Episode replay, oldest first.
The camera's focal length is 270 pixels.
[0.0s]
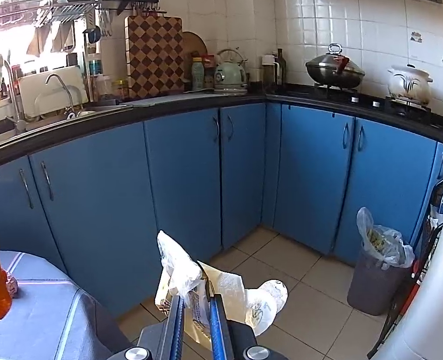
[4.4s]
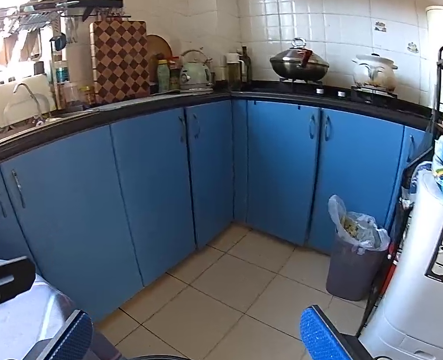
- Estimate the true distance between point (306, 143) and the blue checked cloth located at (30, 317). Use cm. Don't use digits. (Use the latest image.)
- One hundred eighteen centimetres.
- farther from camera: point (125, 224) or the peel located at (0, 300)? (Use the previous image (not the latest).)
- Point (125, 224).
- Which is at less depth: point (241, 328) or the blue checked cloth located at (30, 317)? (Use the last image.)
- The blue checked cloth located at (30, 317).
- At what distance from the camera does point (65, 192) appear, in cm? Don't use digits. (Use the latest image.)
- Seventy centimetres.
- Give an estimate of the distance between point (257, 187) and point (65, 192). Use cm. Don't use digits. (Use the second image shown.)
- Ninety-seven centimetres.
